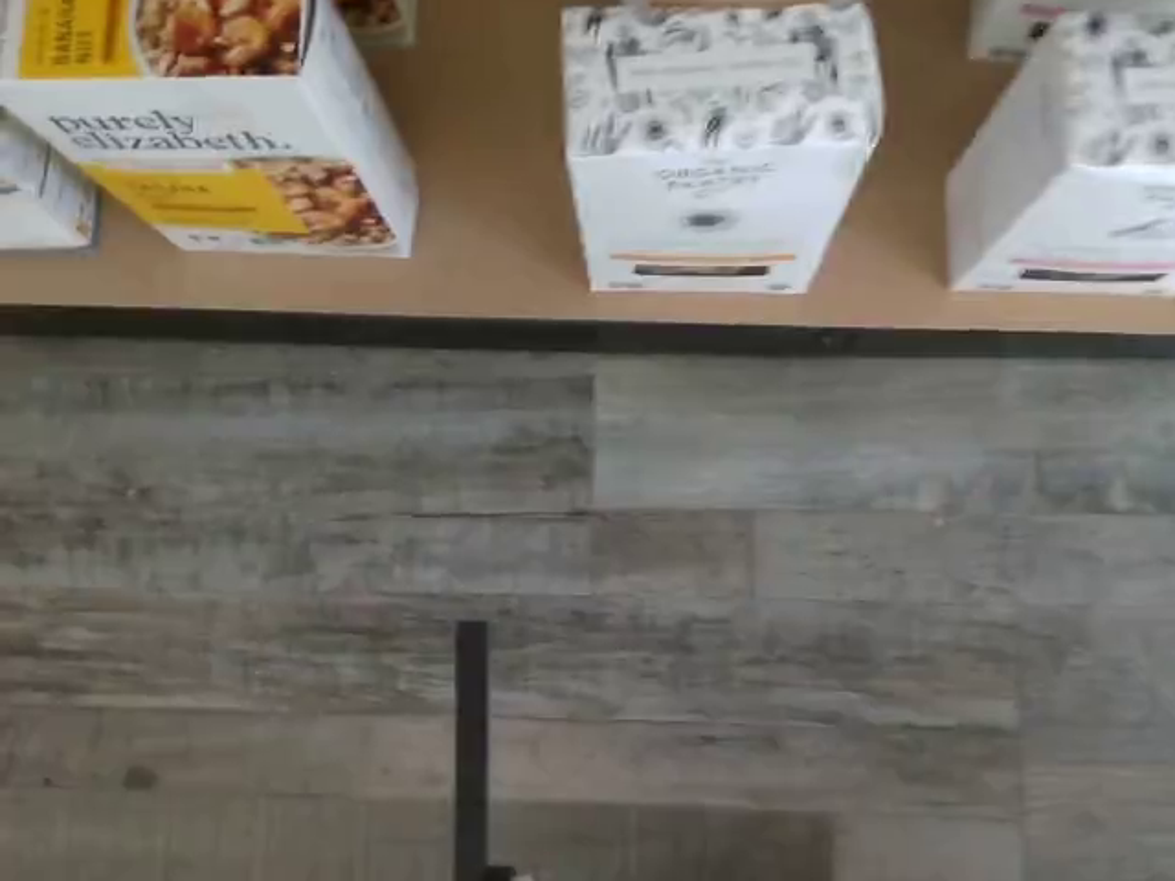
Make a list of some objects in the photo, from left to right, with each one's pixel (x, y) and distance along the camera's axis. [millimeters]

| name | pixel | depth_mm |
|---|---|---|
| white patterned box | [46, 202] | 586 |
| white patterned box | [713, 149] | 435 |
| white patterned box | [1067, 184] | 447 |

